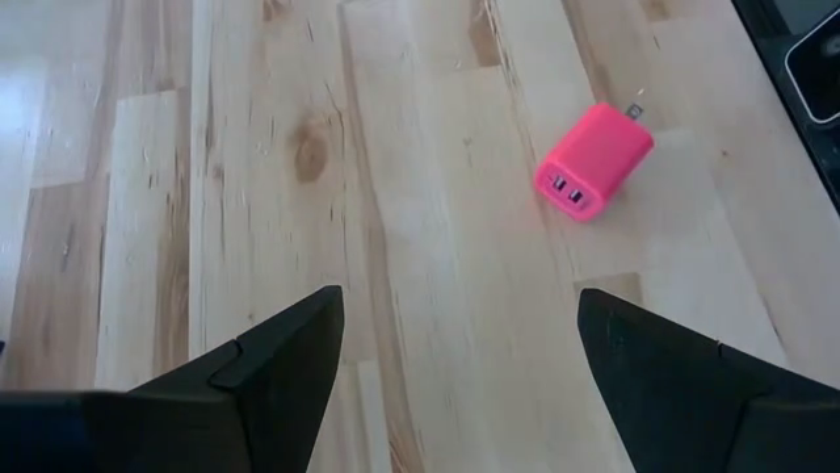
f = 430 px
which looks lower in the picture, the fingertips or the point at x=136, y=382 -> the point at x=136, y=382
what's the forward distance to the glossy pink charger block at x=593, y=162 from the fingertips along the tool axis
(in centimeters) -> 8.5
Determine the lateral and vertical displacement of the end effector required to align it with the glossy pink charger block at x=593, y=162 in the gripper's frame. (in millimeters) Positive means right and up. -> [63, 25]
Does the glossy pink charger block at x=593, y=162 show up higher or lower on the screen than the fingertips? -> higher
